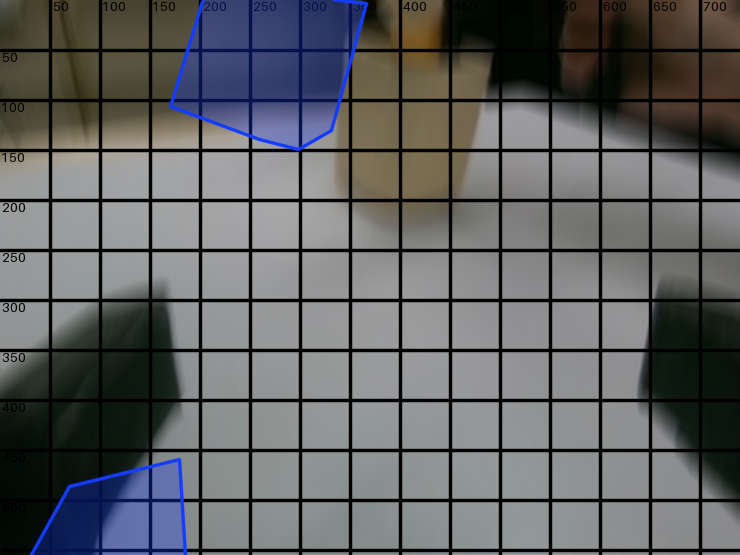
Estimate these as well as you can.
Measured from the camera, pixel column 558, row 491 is 20 cm away.
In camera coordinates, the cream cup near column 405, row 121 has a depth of 32 cm.
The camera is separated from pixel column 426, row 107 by 32 cm.
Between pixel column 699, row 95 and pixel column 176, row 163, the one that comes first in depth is pixel column 699, row 95.
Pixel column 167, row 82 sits 146 cm from the camera.
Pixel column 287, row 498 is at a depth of 18 cm.
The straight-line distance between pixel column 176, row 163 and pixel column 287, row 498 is 31 cm.
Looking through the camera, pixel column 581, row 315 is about 29 cm away.
